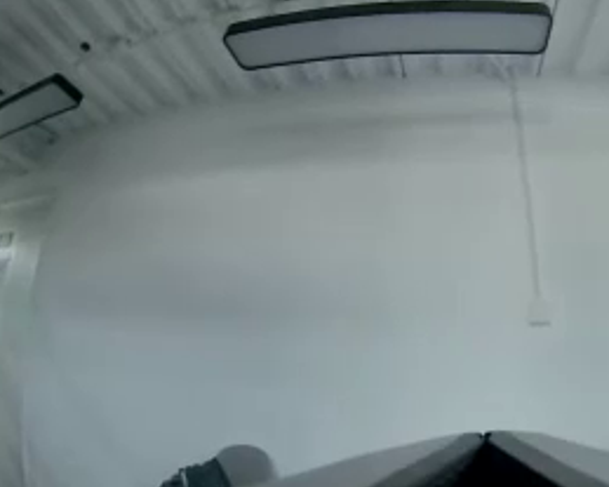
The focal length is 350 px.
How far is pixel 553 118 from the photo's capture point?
1.295 meters

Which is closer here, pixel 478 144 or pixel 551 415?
pixel 551 415

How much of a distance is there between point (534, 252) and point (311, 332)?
3.127 feet

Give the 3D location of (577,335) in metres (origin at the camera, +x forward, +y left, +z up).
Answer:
(1.017, -0.970, -0.358)

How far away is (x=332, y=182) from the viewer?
5.315 ft

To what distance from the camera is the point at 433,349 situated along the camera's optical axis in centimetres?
123.7

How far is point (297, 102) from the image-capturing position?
185.6cm

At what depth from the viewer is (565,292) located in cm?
107.8

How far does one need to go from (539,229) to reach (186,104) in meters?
2.041

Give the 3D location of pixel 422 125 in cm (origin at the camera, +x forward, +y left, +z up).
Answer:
(153.8, -50.3, 54.9)

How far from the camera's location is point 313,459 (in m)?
1.311

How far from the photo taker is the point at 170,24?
5.441 ft

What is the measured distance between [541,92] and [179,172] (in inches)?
74.21

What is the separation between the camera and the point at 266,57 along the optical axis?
1.317m

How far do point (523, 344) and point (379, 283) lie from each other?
0.610 meters

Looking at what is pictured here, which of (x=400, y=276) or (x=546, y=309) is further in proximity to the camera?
(x=400, y=276)

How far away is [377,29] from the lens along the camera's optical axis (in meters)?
1.083

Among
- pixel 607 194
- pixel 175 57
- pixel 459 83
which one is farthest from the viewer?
pixel 175 57

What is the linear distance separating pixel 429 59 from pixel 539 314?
4.260 ft

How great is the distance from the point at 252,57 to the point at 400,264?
96.9 centimetres

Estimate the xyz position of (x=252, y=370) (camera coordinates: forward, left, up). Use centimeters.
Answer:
(151.4, 23.1, -51.2)

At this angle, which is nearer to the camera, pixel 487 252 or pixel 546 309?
pixel 546 309

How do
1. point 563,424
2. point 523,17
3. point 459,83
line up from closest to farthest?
1. point 523,17
2. point 563,424
3. point 459,83
